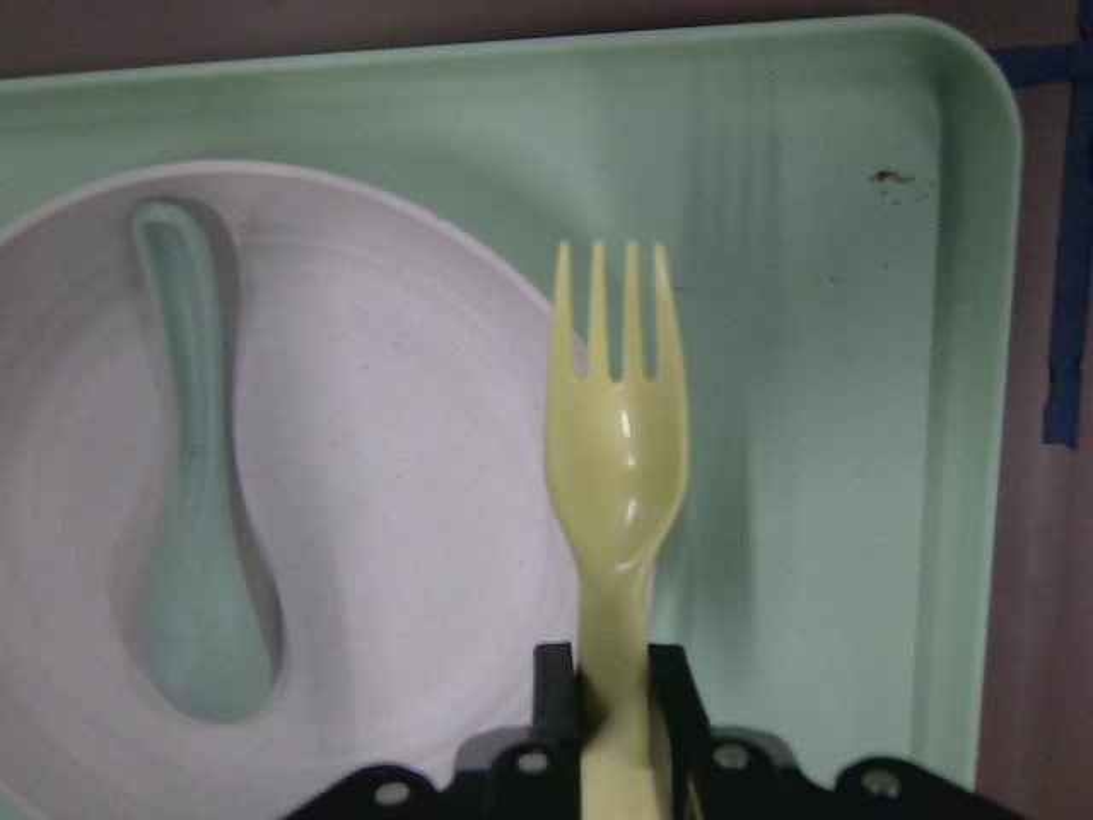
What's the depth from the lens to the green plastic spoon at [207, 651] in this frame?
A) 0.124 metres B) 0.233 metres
B) 0.233 metres
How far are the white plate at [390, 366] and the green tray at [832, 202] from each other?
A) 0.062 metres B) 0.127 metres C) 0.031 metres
B) 0.127 metres
